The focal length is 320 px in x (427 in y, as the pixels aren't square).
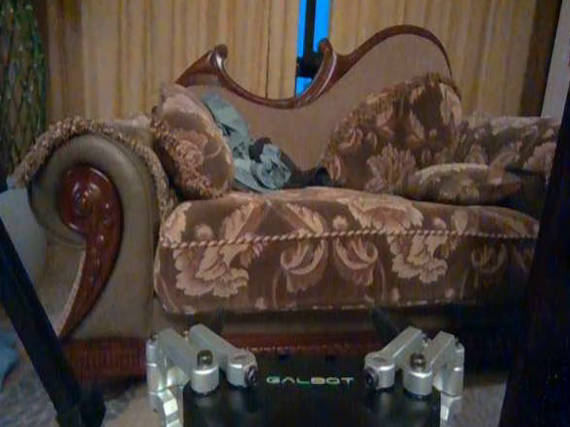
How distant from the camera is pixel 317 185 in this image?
1474 millimetres

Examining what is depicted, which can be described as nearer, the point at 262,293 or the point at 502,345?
the point at 262,293

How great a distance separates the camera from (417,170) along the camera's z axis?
1561 mm

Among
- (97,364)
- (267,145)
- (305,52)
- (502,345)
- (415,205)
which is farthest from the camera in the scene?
(305,52)

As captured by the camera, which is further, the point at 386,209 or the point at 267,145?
the point at 267,145

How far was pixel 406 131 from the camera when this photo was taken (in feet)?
5.14

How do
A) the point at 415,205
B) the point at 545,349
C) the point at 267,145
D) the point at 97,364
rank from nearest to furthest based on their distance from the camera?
the point at 545,349 < the point at 97,364 < the point at 415,205 < the point at 267,145

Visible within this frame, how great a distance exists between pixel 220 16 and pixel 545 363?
212.0 cm

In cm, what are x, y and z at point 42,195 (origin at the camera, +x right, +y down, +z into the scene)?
(-61.0, -3.3, 78.9)

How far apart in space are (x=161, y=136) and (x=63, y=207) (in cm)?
28.5

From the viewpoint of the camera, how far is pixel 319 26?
2.33 metres

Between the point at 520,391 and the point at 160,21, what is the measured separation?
7.441ft

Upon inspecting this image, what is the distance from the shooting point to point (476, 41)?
261.6 centimetres

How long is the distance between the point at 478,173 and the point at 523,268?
0.31 m

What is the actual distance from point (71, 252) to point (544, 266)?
113.9 centimetres

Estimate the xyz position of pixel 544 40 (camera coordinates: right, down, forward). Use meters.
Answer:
(2.213, -1.109, 2.691)

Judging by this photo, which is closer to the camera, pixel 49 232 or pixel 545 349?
pixel 545 349

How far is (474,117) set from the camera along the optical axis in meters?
1.63

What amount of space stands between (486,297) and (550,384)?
1.173ft

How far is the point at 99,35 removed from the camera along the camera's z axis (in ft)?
6.58

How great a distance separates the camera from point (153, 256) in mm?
885

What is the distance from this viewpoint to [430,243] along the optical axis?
95.0 cm

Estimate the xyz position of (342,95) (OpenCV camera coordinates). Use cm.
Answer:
(32.3, -49.7, 177.2)
